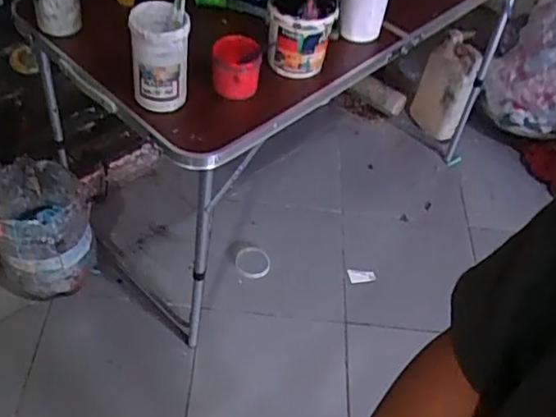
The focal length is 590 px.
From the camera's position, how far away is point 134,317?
1.516m

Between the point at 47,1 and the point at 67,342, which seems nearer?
the point at 47,1

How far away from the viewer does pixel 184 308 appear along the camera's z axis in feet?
5.146

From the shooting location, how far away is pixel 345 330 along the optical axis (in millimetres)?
1596

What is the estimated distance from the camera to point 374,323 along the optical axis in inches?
64.18

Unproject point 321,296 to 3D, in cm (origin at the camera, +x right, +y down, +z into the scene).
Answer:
(12.0, 24.9, 166.0)

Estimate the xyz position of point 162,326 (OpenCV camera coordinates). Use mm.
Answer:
(-299, 305, 1501)

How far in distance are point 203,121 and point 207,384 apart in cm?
69.2

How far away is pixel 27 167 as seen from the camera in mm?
1476

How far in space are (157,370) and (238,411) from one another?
8.85 inches

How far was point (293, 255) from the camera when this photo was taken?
1.749m

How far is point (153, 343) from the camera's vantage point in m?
1.476

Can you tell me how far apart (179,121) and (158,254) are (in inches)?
29.34

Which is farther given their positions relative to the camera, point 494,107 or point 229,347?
point 494,107

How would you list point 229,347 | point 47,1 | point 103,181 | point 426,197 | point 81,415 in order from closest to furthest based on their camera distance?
point 47,1 → point 81,415 → point 229,347 → point 103,181 → point 426,197

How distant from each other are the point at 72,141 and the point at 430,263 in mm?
1124

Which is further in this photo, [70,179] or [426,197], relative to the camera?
[426,197]

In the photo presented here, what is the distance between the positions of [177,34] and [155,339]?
83.0cm

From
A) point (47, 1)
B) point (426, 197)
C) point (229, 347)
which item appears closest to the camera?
point (47, 1)

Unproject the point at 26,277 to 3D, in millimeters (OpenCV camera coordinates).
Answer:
(-618, 170, 1415)

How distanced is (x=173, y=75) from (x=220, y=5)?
0.297 metres

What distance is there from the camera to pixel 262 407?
4.656 feet

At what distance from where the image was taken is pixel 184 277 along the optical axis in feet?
5.474
